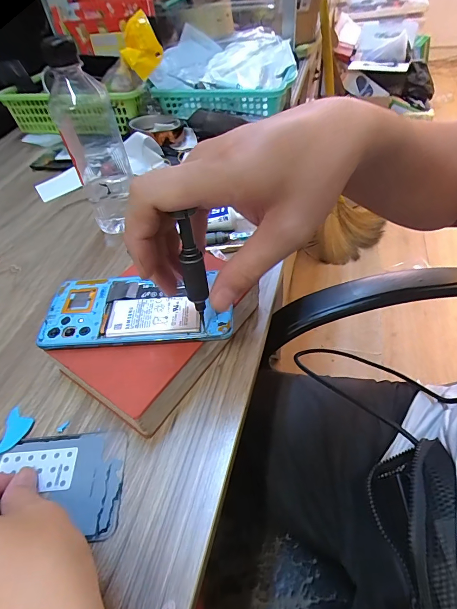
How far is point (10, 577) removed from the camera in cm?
14.8

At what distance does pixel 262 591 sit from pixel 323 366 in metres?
0.784

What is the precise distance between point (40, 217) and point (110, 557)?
43.1 centimetres

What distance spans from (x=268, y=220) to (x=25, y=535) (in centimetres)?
20.5

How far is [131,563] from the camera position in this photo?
215 mm

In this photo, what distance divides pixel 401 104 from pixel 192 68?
4.258 ft

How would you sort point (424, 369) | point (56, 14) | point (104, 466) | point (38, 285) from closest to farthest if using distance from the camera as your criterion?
point (104, 466)
point (38, 285)
point (56, 14)
point (424, 369)

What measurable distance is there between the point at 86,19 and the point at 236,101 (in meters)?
0.421

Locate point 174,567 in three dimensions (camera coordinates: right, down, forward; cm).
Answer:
(-3.3, 16.1, 21.2)

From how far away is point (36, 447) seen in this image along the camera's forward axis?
0.267m

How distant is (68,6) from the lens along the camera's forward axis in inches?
26.20

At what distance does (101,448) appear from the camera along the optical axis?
0.262 m

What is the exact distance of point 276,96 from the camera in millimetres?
530

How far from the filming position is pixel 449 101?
2215mm

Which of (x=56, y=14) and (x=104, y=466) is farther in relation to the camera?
(x=56, y=14)

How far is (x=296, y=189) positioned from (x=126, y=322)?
17.0 centimetres

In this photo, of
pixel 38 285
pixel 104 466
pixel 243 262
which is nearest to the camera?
pixel 243 262

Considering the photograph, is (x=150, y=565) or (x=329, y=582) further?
(x=329, y=582)

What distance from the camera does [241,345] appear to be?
0.312m

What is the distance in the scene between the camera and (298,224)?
19.5cm

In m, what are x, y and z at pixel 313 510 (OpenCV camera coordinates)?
(0.094, 0.226, 0.379)

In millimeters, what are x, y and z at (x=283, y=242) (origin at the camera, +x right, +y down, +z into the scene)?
(32, -36, 200)

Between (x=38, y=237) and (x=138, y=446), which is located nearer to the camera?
(x=138, y=446)
